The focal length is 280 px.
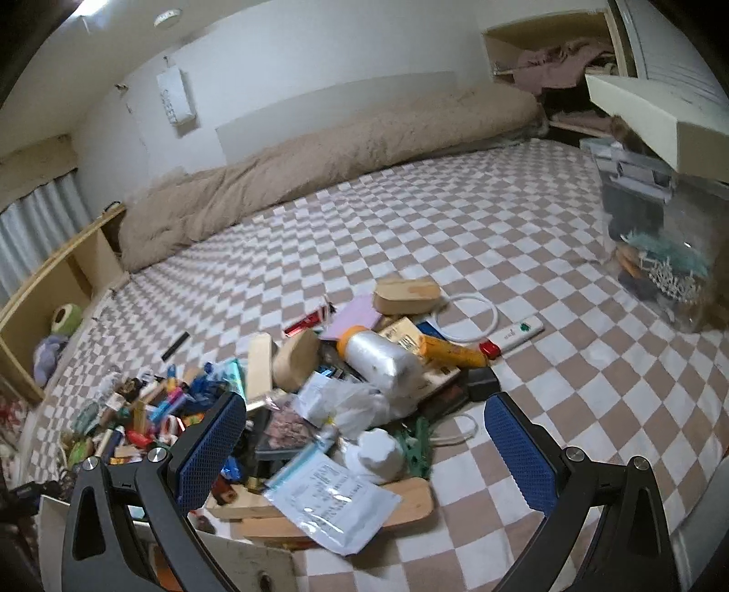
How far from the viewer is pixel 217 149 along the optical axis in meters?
0.984

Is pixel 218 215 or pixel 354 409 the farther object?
pixel 218 215

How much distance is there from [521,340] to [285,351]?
253 mm

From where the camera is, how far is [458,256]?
428mm

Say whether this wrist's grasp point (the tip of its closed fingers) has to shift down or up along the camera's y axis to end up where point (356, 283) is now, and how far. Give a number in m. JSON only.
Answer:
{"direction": "up", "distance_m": 0.084}

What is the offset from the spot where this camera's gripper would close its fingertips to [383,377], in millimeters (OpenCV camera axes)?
(12, 15, 93)

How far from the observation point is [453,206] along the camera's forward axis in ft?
1.873

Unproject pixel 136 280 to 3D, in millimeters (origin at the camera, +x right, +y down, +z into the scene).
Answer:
(-888, -126, 806)

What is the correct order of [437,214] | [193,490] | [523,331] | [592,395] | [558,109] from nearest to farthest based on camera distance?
[193,490]
[592,395]
[523,331]
[437,214]
[558,109]

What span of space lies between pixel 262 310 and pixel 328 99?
42.05 inches

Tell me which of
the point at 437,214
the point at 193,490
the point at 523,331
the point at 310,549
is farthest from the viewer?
the point at 437,214

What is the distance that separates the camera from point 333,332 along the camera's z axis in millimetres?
339

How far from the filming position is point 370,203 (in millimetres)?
708

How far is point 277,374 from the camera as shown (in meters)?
0.268

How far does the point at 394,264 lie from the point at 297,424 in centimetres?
31.0

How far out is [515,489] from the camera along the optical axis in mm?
162

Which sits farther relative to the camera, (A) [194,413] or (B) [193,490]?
(A) [194,413]

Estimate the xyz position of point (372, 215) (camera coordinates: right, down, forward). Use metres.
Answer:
(0.012, -0.234, 0.640)

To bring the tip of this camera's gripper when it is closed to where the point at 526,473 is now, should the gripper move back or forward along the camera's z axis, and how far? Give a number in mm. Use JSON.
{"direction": "back", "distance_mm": 60}

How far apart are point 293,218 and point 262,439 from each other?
0.681 metres

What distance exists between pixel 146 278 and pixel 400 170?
99.1cm

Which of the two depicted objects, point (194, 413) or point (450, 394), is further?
point (194, 413)

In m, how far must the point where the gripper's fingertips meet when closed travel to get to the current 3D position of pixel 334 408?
0.102

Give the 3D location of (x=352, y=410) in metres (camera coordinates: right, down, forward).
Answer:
(-0.012, 0.078, 0.218)

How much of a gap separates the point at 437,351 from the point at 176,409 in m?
0.334

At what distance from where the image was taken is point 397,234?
538 millimetres

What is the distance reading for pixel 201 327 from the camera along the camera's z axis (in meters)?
0.484
